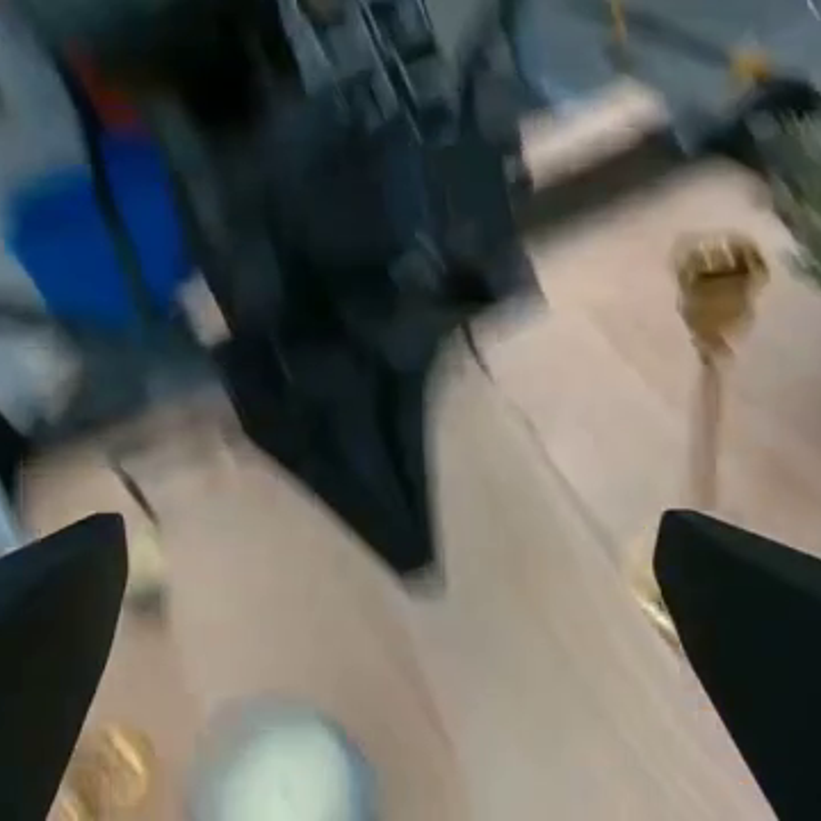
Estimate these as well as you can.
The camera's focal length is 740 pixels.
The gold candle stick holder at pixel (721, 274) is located 22.2 cm from the end effector's fingertips.
